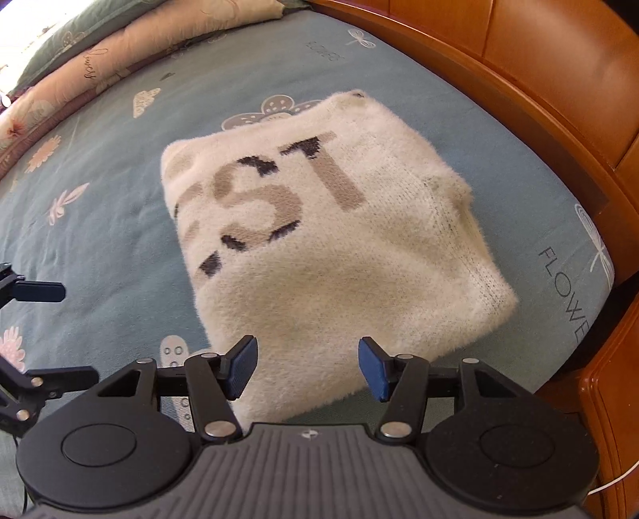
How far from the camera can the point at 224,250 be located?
0.21 meters

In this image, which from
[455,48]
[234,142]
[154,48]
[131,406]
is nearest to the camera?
[131,406]

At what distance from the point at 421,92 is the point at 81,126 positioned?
28.33 inches

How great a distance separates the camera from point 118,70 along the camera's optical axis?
0.50m

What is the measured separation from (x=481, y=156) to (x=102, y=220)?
0.49 meters

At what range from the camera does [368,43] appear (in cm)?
46.9

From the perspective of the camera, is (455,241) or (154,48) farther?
(154,48)

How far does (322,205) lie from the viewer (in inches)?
8.45

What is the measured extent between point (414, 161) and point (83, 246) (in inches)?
15.38

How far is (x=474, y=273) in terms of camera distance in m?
0.17

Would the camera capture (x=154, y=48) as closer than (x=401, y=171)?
No

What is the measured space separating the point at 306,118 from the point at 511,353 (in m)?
0.29

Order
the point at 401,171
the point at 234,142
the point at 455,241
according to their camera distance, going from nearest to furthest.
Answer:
the point at 455,241, the point at 401,171, the point at 234,142

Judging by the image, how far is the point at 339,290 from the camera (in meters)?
0.19

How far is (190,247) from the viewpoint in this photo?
0.23 m

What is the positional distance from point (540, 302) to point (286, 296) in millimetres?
236

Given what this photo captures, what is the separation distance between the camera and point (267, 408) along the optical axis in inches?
7.03

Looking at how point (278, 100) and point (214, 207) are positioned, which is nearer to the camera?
point (214, 207)

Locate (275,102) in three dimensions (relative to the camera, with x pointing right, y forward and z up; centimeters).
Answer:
(-5.1, 38.3, 25.5)

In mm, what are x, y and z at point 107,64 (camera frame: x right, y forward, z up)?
(-504, 463, 522)

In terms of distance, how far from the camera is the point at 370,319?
18.7cm

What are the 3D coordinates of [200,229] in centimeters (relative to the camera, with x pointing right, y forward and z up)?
(-9.0, 22.9, 3.8)

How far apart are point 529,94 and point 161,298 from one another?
21.12 inches
